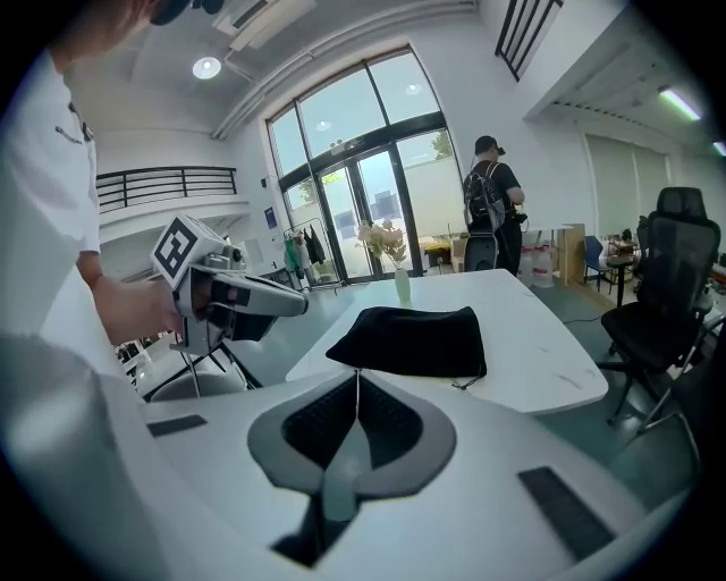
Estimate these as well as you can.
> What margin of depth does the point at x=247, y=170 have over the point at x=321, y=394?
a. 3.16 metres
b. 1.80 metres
a.
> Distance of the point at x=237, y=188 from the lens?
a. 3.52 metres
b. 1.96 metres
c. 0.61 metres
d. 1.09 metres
a.
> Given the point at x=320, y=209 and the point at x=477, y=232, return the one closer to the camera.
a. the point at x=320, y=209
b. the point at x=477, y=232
b.
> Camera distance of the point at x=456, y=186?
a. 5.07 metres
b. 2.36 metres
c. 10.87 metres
b.
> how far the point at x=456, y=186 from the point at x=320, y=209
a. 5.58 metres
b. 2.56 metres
b.
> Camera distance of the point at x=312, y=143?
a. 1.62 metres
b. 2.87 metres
b.
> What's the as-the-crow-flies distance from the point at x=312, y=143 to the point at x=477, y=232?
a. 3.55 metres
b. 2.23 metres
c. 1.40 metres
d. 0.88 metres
a.
